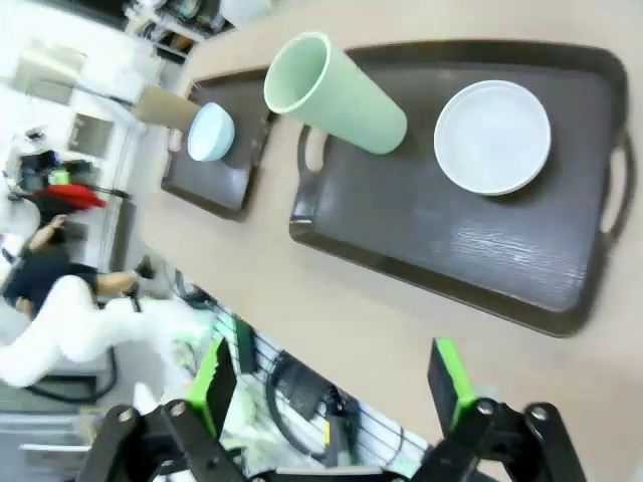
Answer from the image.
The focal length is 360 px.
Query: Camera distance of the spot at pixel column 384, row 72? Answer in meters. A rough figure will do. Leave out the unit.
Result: 0.45
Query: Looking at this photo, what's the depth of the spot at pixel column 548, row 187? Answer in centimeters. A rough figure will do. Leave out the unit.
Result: 31
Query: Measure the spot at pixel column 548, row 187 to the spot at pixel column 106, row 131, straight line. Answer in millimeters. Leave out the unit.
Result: 4337
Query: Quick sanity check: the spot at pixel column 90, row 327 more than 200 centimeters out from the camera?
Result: Nope
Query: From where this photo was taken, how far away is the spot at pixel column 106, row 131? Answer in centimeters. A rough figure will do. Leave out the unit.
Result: 346
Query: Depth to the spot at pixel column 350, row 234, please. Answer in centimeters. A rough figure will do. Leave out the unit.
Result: 46
